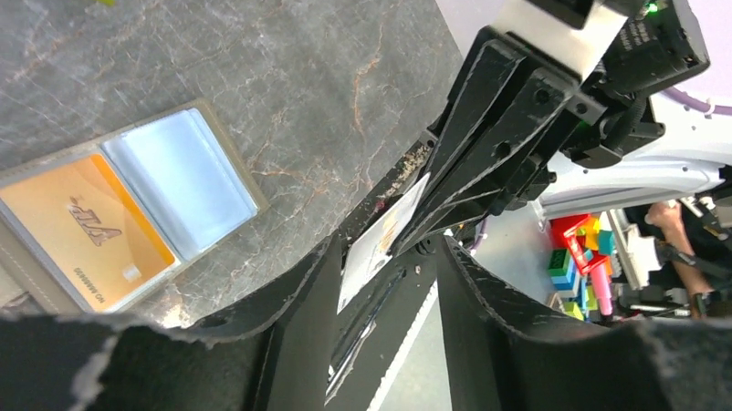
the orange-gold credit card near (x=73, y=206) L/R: Left
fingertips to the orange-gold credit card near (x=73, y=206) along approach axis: 63 mm
